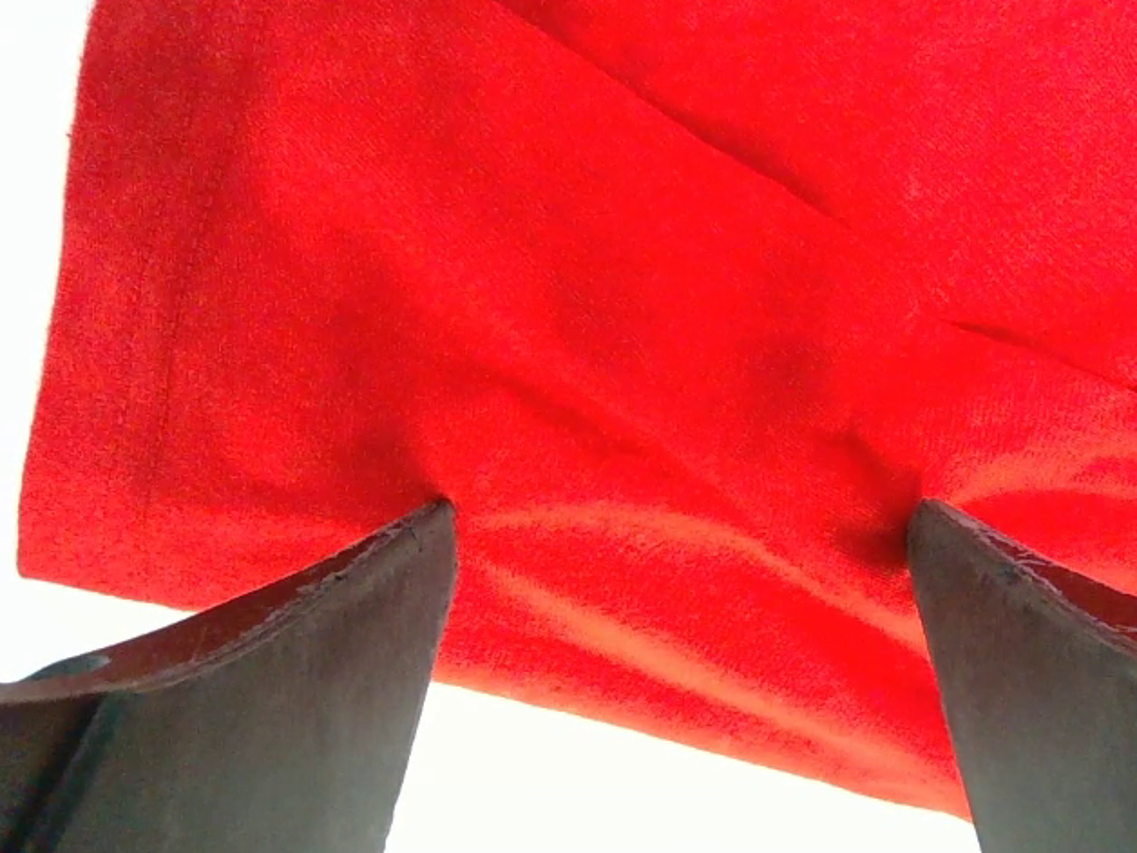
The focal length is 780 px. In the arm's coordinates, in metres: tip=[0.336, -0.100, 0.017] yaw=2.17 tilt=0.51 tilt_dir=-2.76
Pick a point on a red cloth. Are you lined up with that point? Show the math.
Red cloth: pixel (638, 314)
Where the gripper would land: (675, 513)
Error right in the image: about -0.006 m
Error up in the image: about 0.041 m
Image right, in the arm's axes = (cos(yaw), sin(yaw)) = (cos(2.17), sin(2.17)) = (-0.564, 0.826)
Image up, in the arm's axes = (-sin(yaw), cos(yaw)) = (-0.826, -0.564)
Move = error right * image right + error up * image up = -0.006 * (-0.564, 0.826) + 0.041 * (-0.826, -0.564) = (-0.030, -0.028) m
New position = tip + move = (0.336, -0.100) + (-0.030, -0.028) = (0.306, -0.128) m
Distance to move = sqrt((-0.030)^2 + (-0.028)^2) = 0.041 m
Lined up (within 0.02 m)? 0.041 >= 0.02, so no
